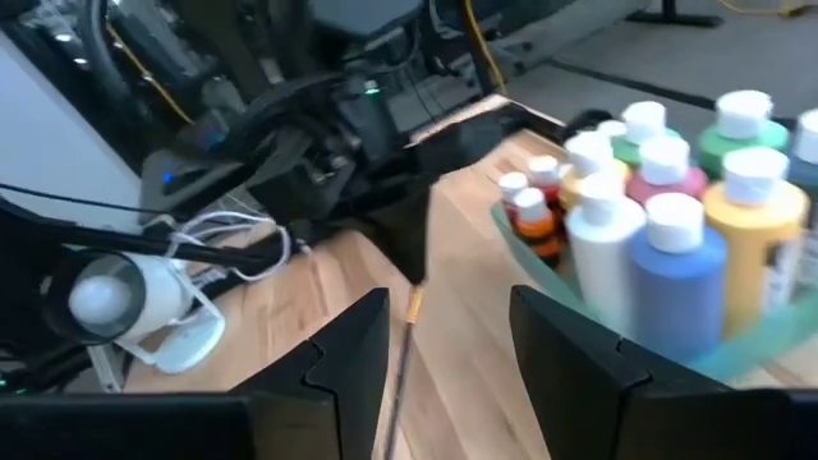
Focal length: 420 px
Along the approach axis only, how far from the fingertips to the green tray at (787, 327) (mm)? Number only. 143
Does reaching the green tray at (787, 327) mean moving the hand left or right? right
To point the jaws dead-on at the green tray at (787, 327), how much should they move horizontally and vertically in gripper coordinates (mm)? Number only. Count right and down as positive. (240, 105)
